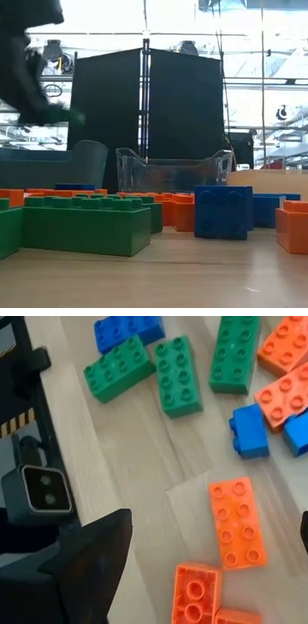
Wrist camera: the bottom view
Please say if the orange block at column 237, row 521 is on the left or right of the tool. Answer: right
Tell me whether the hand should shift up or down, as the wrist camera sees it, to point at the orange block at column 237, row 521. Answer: down
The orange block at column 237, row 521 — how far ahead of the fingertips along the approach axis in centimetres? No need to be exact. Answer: 8
